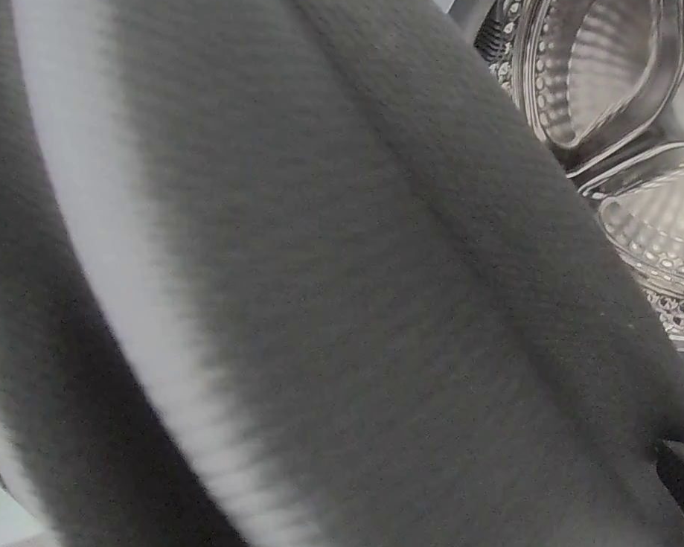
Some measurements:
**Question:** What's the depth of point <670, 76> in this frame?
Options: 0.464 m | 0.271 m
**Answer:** 0.271 m

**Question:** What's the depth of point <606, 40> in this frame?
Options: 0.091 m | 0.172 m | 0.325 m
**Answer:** 0.325 m

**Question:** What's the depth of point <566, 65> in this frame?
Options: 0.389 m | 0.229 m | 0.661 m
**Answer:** 0.389 m

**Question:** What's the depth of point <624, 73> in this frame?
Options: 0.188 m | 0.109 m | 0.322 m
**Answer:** 0.322 m

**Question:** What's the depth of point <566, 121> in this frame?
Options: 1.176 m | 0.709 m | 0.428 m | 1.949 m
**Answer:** 0.428 m

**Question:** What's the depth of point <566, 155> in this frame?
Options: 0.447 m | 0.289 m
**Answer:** 0.447 m

